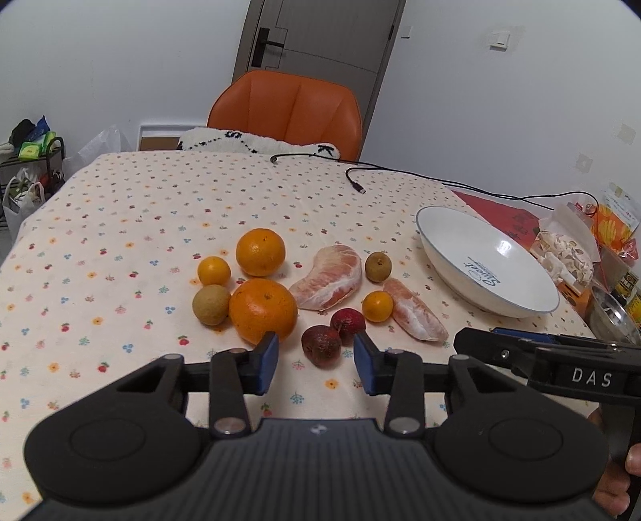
Q: Do you think the flowered tablecloth at pixel (x=120, y=225) or the brown-green small fruit at pixel (x=210, y=303) is closer to the camera?
A: the brown-green small fruit
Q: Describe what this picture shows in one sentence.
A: A black gripper with open jaws faces a group of whole and peeled fruit on a cloth-covered table, with a white bowl to the right and an orange-brown chair and a grey door behind.
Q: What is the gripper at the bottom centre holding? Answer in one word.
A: Nothing
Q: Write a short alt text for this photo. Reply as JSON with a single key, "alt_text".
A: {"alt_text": "A black robot gripper in front of assorted fruit and a white bowl on a table with a patterned cloth"}
